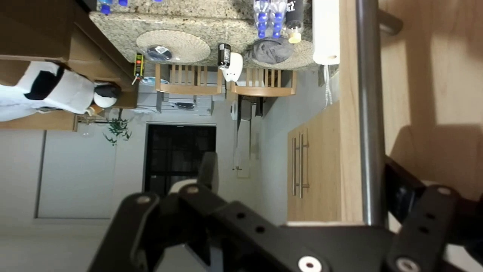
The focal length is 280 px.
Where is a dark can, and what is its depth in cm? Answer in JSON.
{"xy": [224, 56], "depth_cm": 138.6}
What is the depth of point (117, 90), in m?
4.02
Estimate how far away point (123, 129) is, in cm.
477.6
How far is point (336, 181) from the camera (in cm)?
66.1
